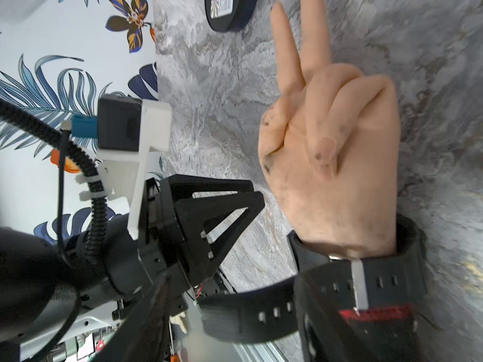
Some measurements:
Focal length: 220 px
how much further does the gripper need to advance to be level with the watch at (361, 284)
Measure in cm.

1.1 cm

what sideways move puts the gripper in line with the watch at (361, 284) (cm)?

right by 6.2 cm

